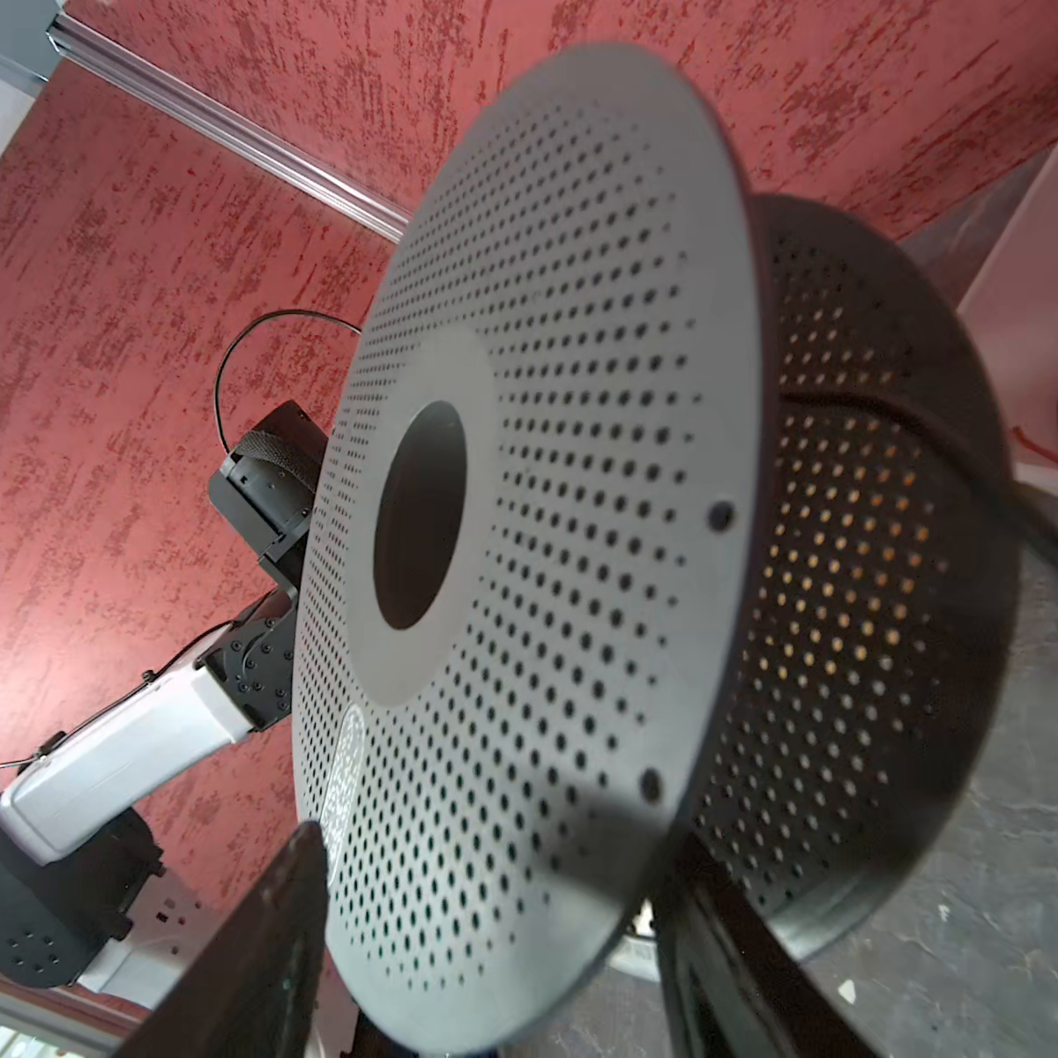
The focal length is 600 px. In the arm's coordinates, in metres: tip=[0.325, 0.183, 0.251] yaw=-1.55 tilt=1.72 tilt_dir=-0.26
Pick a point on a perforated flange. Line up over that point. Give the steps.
Perforated flange: at (511, 681)
Where the gripper would land: (480, 857)
Gap right in the picture ≈ 0.024 m
Gap up in the picture ≈ 0.005 m
Picture right, in the arm's axes = (cos(yaw), sin(yaw)) = (cos(-1.55), sin(-1.55)) = (0.021, -1.000)
Picture up, in the arm's axes = (-sin(yaw), cos(yaw)) = (1.000, 0.021)
Move = gap right × picture right + gap up × picture up = 0.024 × (0.021, -1.000) + 0.005 × (1.000, 0.021) = (0.006, -0.024) m
Target = tip + move = (0.325, 0.183) + (0.006, -0.024) = (0.331, 0.159) m
Length of the move = √(0.006² + (-0.024)²) = 0.025 m
Lined up before moving (within 0.02 m)? 0.025 ≥ 0.02, so no
